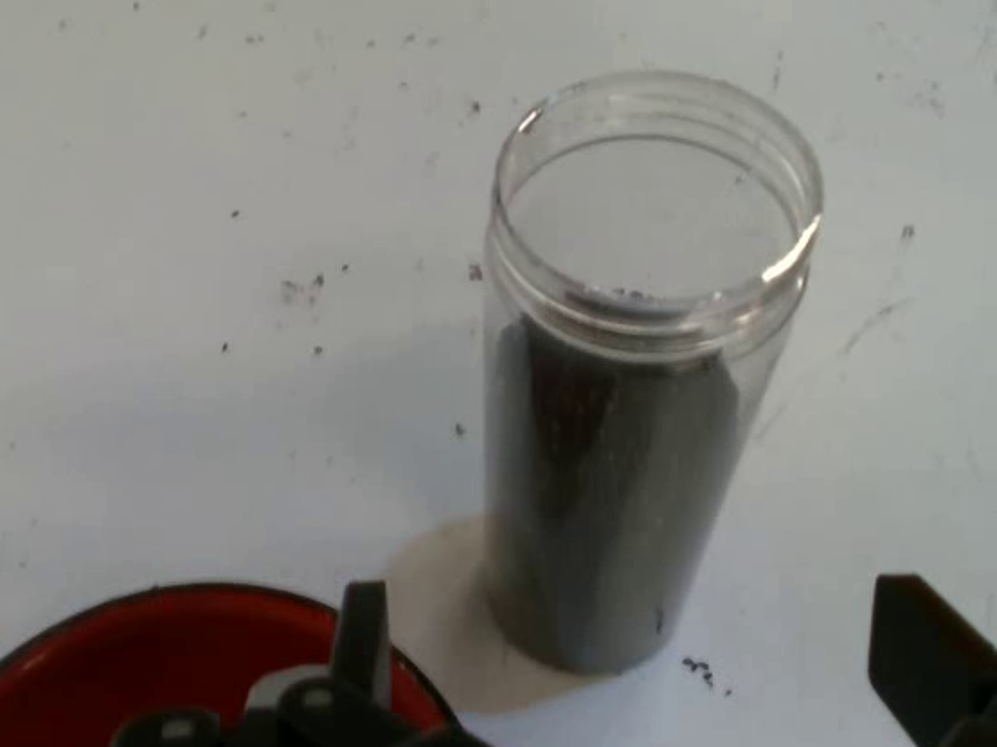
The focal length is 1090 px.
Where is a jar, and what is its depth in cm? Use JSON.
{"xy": [655, 218], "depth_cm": 21.3}
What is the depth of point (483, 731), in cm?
33.5
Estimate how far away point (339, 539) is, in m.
0.373
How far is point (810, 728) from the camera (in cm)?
32.9
